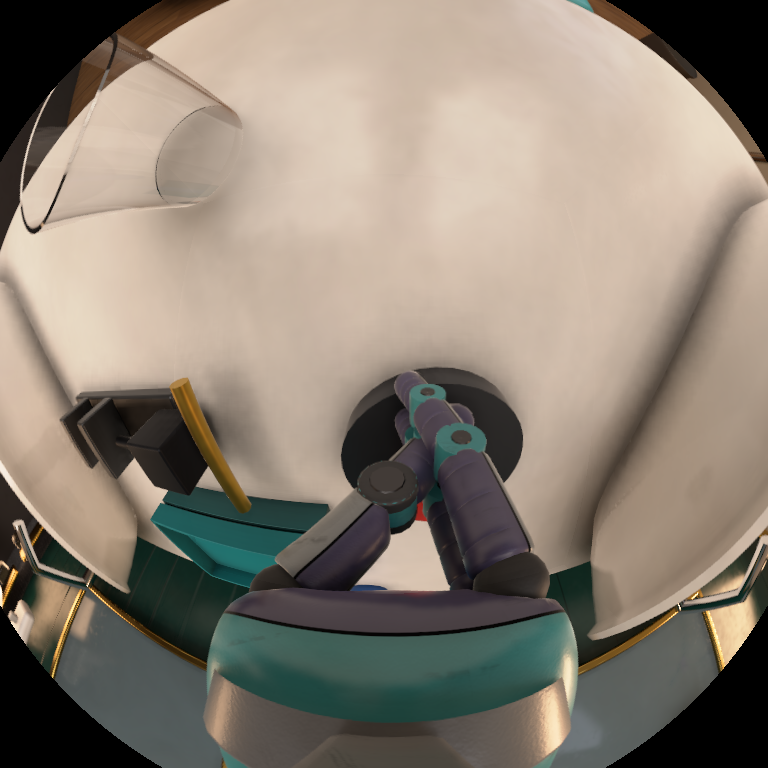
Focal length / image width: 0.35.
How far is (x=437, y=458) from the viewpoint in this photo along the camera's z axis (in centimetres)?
7.4

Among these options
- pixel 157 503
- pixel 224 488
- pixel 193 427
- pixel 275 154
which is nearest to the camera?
pixel 275 154

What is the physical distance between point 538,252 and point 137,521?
2.250 feet

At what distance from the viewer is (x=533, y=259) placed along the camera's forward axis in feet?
0.354

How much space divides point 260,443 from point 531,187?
224 millimetres

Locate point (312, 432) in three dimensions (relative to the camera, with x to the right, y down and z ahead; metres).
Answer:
(-0.045, 0.031, 0.164)

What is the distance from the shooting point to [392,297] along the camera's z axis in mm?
122

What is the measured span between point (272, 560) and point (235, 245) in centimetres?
26.3

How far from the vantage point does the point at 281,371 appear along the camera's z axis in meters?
0.143

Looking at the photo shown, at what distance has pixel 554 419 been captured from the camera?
15.4cm

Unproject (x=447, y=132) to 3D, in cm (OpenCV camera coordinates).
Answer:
(2.9, -11.4, 8.0)

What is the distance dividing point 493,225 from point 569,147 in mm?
71

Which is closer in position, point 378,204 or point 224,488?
point 378,204

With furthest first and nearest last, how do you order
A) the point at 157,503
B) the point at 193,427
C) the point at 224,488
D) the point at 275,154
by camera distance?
the point at 157,503
the point at 224,488
the point at 193,427
the point at 275,154

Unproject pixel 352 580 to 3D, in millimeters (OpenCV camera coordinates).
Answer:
(-7, 47, 51)

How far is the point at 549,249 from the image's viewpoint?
104mm

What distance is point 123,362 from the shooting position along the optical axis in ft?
0.467

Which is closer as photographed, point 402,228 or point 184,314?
point 402,228

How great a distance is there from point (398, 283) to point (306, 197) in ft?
0.199

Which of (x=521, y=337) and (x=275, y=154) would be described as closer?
(x=275, y=154)

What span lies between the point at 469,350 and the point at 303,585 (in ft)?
0.408

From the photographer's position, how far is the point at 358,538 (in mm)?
56

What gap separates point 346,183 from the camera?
9.5 centimetres
